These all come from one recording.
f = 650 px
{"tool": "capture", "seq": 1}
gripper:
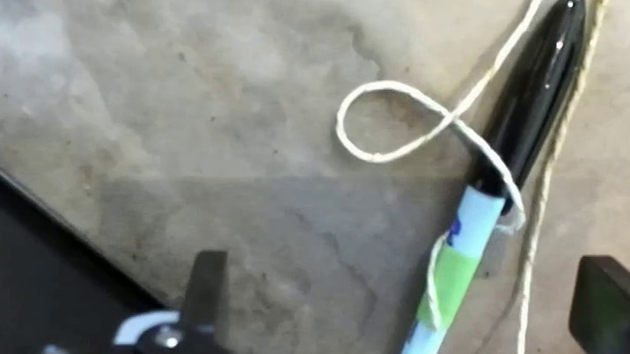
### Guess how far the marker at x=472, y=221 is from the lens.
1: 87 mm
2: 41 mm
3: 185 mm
3

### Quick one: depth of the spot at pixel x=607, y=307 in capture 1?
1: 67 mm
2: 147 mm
2

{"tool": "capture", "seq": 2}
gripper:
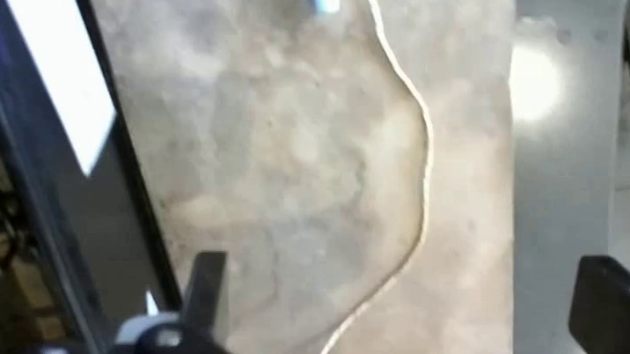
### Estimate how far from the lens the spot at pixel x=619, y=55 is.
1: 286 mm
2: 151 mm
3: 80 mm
1

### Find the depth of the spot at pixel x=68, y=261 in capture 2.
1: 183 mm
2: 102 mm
1

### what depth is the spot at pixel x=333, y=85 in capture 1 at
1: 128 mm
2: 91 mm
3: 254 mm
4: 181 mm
4

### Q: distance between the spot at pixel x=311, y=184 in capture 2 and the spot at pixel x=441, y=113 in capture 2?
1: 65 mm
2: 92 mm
1

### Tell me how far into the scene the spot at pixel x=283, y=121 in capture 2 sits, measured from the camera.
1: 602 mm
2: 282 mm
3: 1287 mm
2

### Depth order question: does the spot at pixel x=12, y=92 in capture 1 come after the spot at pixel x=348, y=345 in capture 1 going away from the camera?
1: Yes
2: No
2

